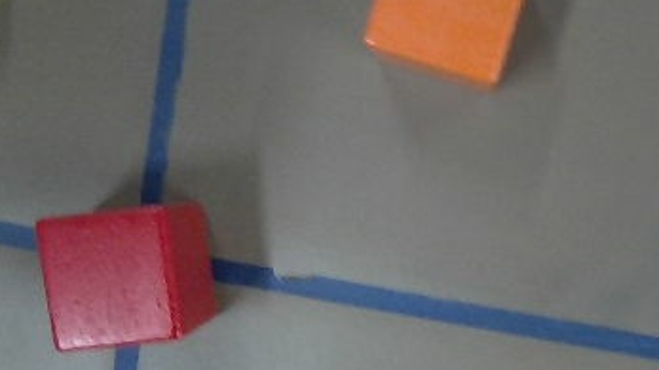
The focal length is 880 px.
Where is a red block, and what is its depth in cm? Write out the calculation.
Position in the image: (126, 272)
Edge pixels: (46, 286), (210, 266)
Size in pixels = √((210 − 46)² + (286 − 266)²) = 165 px
Physical size ≈ 6.3 cm
Distance = focal length × physical size ÷ size in pixels = 880 × 6.3 ÷ 165 = 33.6 cm
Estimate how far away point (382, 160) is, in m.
0.364
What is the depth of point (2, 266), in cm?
37.4
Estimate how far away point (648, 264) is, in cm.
36.6
